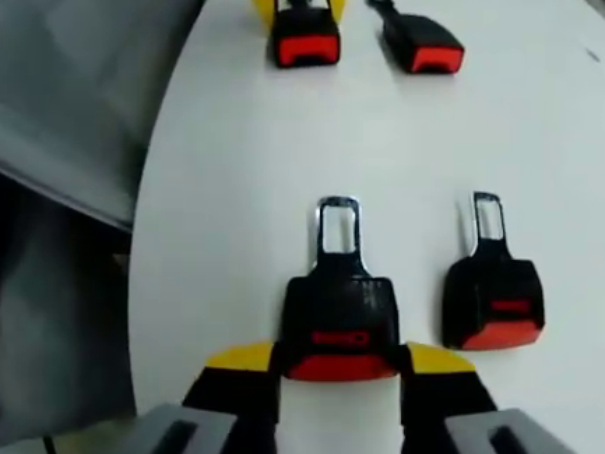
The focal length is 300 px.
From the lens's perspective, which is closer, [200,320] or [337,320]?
[337,320]

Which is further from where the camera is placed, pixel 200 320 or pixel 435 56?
pixel 435 56

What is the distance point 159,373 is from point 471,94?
0.940ft

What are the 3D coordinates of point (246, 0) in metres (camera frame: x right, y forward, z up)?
(-0.072, 0.266, 0.260)

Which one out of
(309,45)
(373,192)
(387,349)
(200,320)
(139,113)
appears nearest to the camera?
(387,349)

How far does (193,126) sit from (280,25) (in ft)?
0.335

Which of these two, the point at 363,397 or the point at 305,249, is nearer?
the point at 363,397

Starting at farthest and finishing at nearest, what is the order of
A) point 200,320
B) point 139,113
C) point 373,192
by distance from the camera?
point 139,113 > point 373,192 > point 200,320

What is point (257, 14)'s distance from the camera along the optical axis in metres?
0.248

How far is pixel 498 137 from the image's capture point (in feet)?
0.573

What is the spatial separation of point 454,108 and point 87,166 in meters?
0.262

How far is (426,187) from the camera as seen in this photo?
162 millimetres

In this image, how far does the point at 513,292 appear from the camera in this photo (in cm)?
10.9

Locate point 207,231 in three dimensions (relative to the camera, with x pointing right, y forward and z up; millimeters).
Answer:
(-53, 158, -3)

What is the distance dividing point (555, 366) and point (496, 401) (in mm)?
48

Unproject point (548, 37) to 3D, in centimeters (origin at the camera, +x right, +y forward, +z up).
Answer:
(35.4, 24.9, 28.0)

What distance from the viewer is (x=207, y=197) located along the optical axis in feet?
0.546

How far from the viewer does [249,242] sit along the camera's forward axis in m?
0.155

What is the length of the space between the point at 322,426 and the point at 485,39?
370mm

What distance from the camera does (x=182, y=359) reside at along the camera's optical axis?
0.435 feet

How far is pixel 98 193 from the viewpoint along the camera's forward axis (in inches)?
6.21

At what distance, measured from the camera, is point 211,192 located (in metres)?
0.167

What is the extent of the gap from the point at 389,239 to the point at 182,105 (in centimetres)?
17.5
